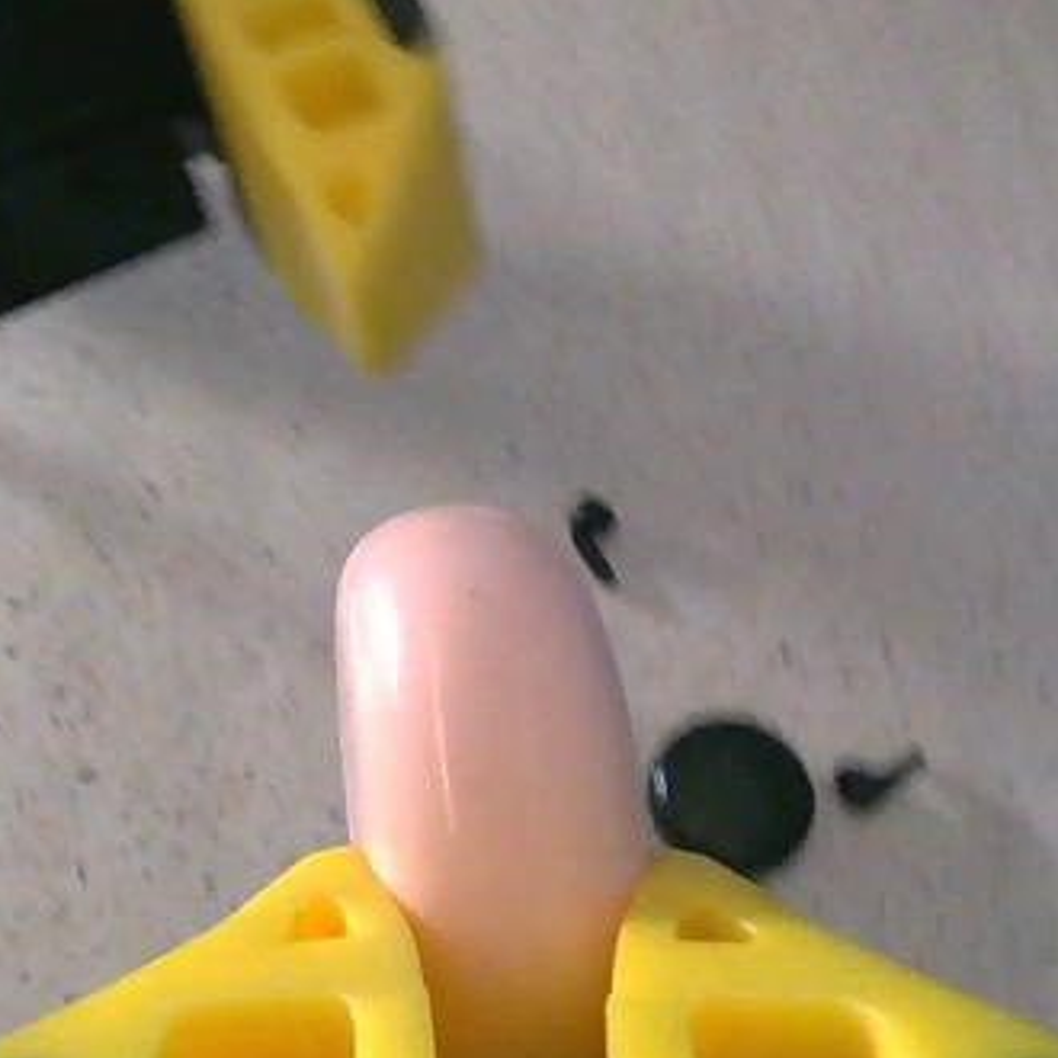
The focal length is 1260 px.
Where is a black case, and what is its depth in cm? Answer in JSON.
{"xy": [732, 793], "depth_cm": 36.5}
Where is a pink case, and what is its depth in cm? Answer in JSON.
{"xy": [476, 745], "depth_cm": 8.4}
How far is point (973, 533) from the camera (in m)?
0.446
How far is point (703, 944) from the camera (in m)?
0.077
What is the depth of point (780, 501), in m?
0.445
